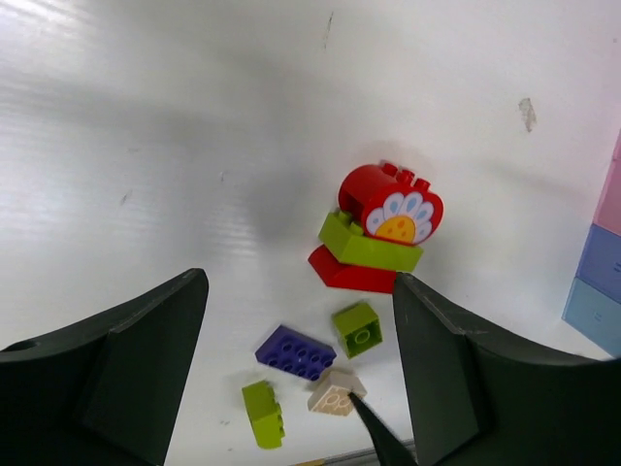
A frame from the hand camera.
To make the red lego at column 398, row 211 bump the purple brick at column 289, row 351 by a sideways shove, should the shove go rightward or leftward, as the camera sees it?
leftward
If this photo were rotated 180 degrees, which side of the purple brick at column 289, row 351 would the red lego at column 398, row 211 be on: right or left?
left
